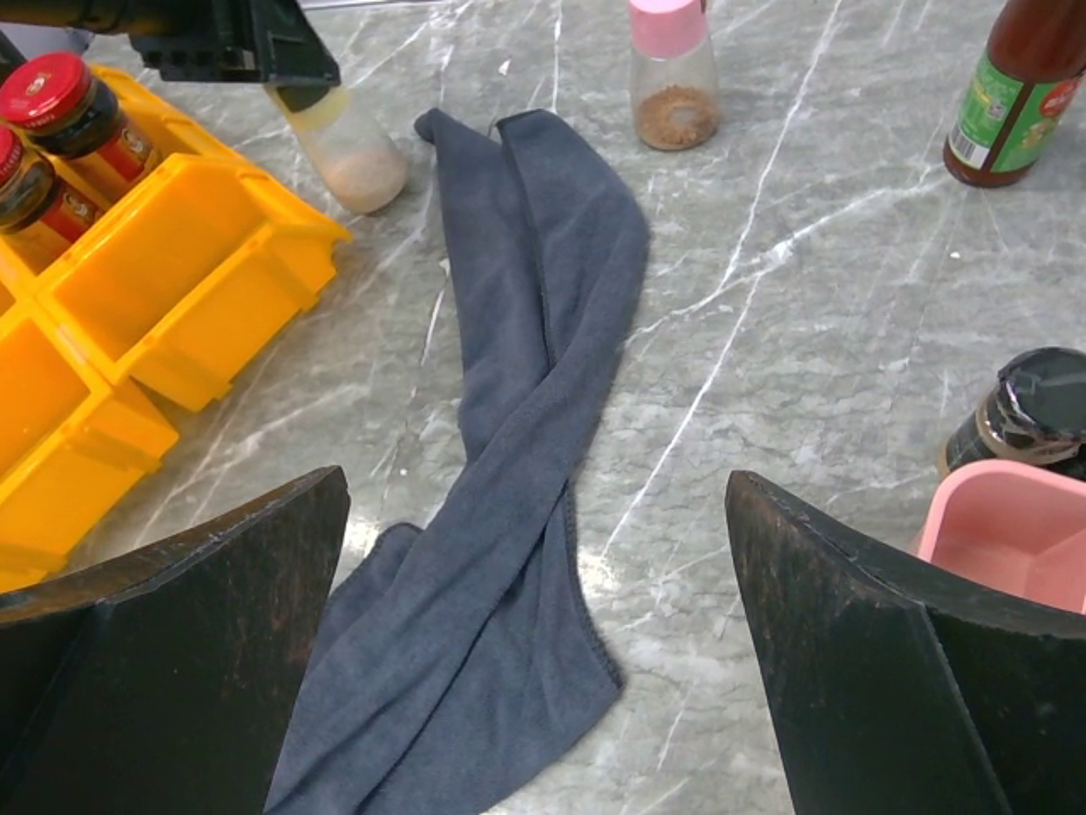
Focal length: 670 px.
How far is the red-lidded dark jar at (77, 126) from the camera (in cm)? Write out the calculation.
True size ≈ 5.9 cm
Edge pixels: (55, 154), (109, 89)
Size in pixels = √((109 − 55)² + (154 − 89)²) = 85 px
Depth = focal length × true size / size in pixels = 670 × 5.9 / 85 = 46.5 cm
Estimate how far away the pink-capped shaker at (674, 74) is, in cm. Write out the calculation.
True size ≈ 5.7 cm
Edge pixels: (632, 76), (717, 73)
Size in pixels = √((717 − 632)² + (76 − 73)²) = 85 px
Depth = focal length × true size / size in pixels = 670 × 5.7 / 85 = 44.9 cm
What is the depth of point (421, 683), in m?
0.359
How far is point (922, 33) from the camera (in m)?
0.480
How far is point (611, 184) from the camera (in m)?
0.470
